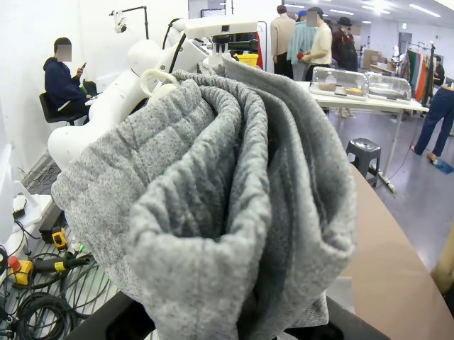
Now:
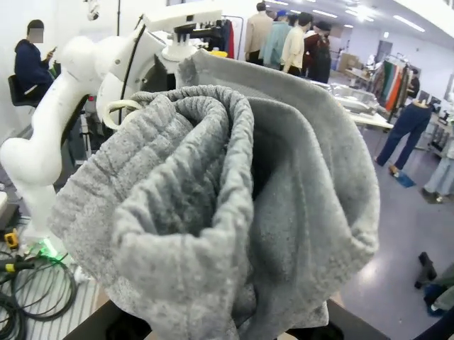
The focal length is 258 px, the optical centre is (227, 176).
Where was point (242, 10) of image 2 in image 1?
[264, 14]
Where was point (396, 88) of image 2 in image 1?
[422, 76]
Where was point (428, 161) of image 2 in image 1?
out of view
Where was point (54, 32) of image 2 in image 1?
[82, 49]
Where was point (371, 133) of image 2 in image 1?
[404, 125]
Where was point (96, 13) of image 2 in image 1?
[123, 25]
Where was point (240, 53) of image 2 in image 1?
[267, 57]
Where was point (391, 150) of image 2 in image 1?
[428, 137]
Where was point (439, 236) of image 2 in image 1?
out of view
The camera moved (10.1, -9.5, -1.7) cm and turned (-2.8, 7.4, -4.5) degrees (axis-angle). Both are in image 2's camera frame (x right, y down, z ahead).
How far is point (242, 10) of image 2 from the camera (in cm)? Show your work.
Match in image 1: (264, 14)
Lens distortion: too large to triangulate
Depth ~ 354.6 cm
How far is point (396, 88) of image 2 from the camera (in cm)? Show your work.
Match in image 1: (422, 76)
Lens distortion: too large to triangulate
Depth ~ 366.9 cm
